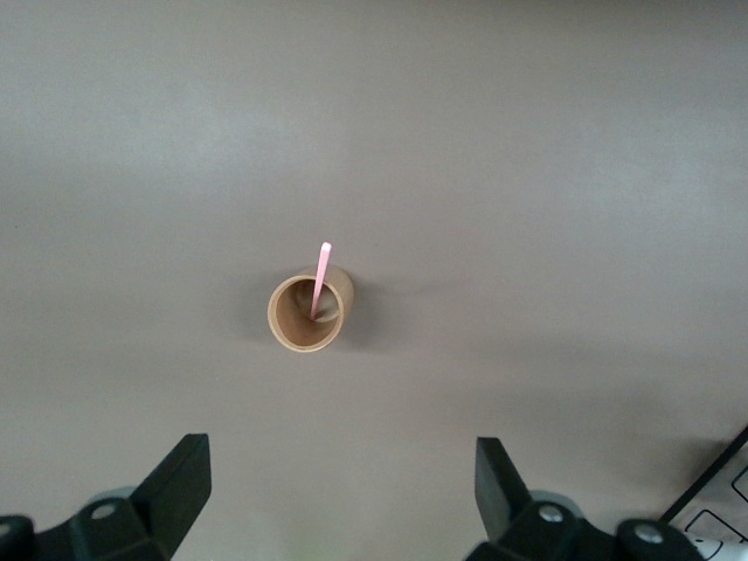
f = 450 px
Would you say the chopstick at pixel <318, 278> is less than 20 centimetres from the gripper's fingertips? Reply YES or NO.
NO.

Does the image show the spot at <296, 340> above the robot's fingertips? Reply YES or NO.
YES.

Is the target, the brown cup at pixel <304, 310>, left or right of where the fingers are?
Left!

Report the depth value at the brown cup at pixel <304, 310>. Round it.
Looks like 58 centimetres.

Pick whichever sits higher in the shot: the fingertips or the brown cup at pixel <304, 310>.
In the shot, the brown cup at pixel <304, 310> appears higher than the fingertips.

